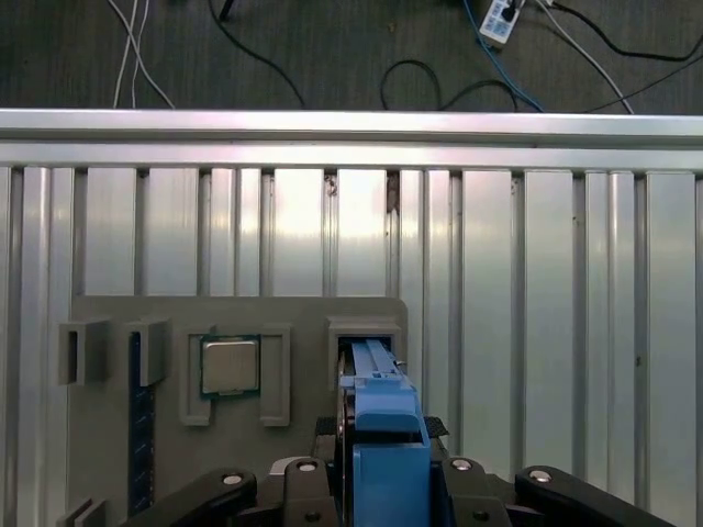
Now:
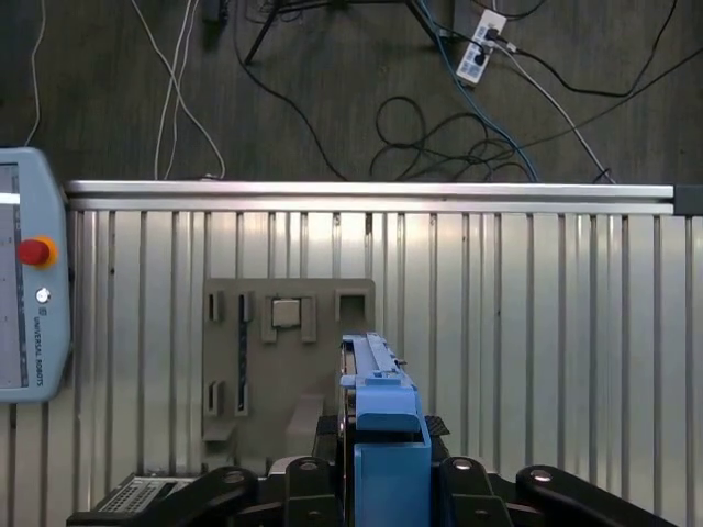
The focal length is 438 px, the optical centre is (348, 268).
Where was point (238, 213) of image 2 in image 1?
[141, 171]
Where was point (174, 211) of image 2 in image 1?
[15, 166]
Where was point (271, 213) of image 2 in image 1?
[204, 171]
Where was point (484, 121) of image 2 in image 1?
[513, 90]
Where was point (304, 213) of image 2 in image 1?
[268, 171]
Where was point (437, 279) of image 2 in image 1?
[524, 298]
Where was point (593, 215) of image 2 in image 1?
out of view
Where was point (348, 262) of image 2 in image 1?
[353, 267]
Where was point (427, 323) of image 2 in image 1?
[505, 383]
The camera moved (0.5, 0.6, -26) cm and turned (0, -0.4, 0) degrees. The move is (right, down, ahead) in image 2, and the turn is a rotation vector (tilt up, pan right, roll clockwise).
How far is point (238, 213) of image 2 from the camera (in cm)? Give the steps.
Same point in image 1: (141, 171)
Lens distortion: small
Corrected for the turn = (141, 171) rotated by (0, 0.4, 0) degrees = (145, 171)
Shift in x = 145 - 238 = -93 px
Pixels from centre = 145 - 348 = -203 px
Depth = (focal length × move right - pixels from centre × move ahead) / shift = (438 × 0.5 - (-203) × (-26)) / (-93) = (219 - 5278) / (-93) = -5059 / (-93) = 54.4 cm
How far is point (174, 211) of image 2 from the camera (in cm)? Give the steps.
Same point in image 1: (15, 166)
Lens distortion: small
Corrected for the turn = (15, 166) rotated by (0, 0.4, 0) degrees = (20, 167)
Shift in x = 20 - 174 = -154 px
Pixels from centre = 20 - 348 = -328 px
Depth = (focal length × move right - pixels from centre × move ahead) / shift = (438 × 0.5 - (-328) × (-26)) / (-154) = (219 - 8528) / (-154) = -8309 / (-154) = 54.0 cm
